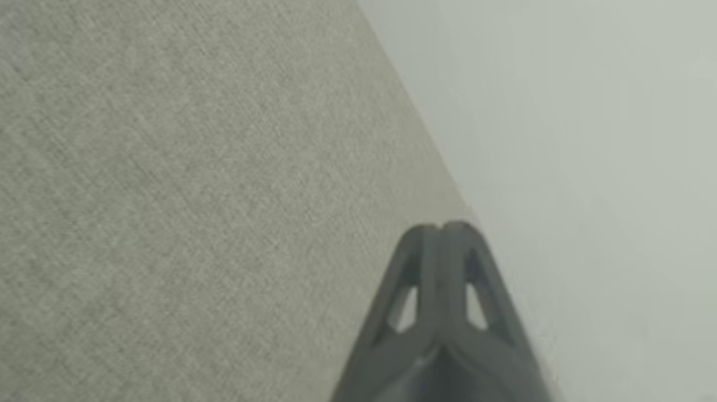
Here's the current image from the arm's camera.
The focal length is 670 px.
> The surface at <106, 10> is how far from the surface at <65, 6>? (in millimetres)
approx. 16 mm
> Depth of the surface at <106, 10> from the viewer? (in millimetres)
approx. 222 mm
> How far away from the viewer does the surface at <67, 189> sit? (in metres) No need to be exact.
approx. 0.19 m
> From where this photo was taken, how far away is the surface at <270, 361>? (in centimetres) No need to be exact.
approx. 24 cm
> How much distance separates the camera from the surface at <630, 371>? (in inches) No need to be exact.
approx. 32 in
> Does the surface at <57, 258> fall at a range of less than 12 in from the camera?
yes
